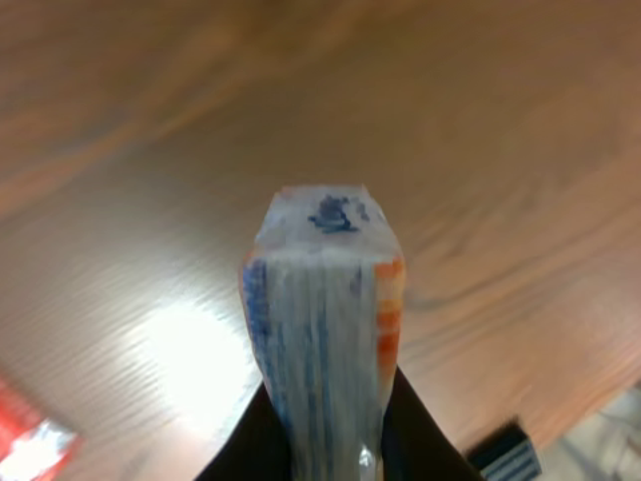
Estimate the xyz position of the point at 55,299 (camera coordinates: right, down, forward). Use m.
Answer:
(-0.159, 0.036, 0.261)

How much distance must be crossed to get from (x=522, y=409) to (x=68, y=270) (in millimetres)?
410

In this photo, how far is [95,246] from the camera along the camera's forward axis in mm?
258

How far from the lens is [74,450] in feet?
0.967

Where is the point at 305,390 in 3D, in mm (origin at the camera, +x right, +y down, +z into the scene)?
(-2, 21, 62)

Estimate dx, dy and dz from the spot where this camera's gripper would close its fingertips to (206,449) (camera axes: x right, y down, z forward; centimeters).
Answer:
(-8.6, 12.3, 23.1)

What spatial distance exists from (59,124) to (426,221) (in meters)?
0.240

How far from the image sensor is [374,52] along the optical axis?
0.886ft

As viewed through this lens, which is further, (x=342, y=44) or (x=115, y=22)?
(x=342, y=44)

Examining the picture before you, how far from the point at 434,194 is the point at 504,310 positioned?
13.3 centimetres

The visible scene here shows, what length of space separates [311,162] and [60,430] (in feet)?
0.799

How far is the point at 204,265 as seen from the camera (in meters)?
0.281

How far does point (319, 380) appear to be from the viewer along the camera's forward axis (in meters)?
0.061

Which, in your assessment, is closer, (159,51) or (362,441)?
(362,441)

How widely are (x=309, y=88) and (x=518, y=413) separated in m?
0.363

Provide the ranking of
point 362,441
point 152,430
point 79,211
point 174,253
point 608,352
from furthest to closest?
1. point 608,352
2. point 152,430
3. point 174,253
4. point 79,211
5. point 362,441

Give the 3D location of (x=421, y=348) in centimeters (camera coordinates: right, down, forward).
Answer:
(8.3, 8.8, 35.6)

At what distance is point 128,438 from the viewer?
0.997 ft

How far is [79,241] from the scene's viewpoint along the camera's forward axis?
0.834ft

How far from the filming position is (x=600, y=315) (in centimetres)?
40.9

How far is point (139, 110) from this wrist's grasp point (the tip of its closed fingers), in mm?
209

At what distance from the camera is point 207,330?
0.296 meters

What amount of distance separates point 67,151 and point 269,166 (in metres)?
0.113

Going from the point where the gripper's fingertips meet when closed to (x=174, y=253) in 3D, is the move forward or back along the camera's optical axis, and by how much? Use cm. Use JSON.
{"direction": "forward", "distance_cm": 17.8}

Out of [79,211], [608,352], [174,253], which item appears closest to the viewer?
[79,211]

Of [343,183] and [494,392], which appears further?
[494,392]

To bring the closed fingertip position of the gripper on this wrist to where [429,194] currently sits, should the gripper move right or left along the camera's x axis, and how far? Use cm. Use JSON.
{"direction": "right", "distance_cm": 7.8}
